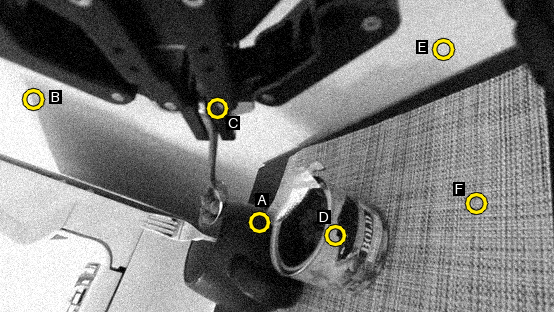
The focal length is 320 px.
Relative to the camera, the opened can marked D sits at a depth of 9.0in.
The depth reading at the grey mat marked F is 8.1in.
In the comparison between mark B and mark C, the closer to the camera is mark C.
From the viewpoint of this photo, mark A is 11.3in away.
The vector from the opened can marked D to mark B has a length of 25.2in.
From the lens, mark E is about 10.1in away.
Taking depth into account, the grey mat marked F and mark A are 6.6in apart.
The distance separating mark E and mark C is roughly 8.4in.
